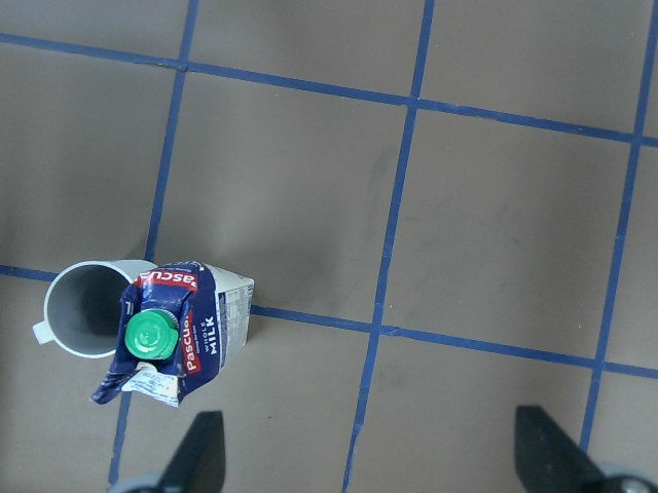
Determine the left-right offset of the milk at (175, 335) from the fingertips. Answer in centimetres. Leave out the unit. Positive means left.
10.9
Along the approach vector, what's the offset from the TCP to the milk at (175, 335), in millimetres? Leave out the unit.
135
